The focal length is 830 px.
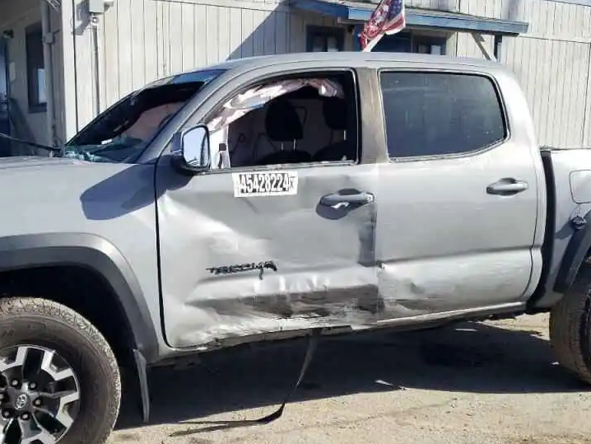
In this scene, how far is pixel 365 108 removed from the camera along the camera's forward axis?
4393 millimetres

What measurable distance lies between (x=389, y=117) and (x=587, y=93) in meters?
14.3

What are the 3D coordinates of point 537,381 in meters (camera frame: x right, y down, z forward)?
(1.55, 1.03, 5.34)

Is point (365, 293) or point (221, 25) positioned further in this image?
point (221, 25)

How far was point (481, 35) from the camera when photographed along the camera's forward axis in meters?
15.8

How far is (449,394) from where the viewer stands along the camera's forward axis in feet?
16.5

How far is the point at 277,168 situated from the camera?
4.04m

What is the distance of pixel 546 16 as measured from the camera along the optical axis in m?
16.7

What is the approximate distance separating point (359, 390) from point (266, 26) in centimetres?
929

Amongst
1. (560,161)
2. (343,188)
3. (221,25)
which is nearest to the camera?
(343,188)

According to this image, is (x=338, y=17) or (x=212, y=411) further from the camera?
(x=338, y=17)

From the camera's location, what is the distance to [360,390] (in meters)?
5.08

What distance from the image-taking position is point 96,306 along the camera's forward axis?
3871 mm

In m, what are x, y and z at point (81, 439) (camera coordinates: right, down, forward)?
(-0.94, 0.95, 3.53)

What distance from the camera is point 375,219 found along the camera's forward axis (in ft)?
14.0

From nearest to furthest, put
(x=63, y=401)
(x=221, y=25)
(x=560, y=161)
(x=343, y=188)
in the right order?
(x=63, y=401) → (x=343, y=188) → (x=560, y=161) → (x=221, y=25)

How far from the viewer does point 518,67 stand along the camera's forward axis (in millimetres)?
16301

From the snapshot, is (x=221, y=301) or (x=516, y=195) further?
(x=516, y=195)

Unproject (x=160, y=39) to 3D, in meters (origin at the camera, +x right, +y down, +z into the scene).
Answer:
(-2.00, -2.68, 12.35)

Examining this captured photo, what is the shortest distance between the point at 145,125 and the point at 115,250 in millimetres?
873

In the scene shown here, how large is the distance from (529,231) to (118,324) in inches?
94.8

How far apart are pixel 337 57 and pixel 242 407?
2.02m

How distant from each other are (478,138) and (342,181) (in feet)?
3.33
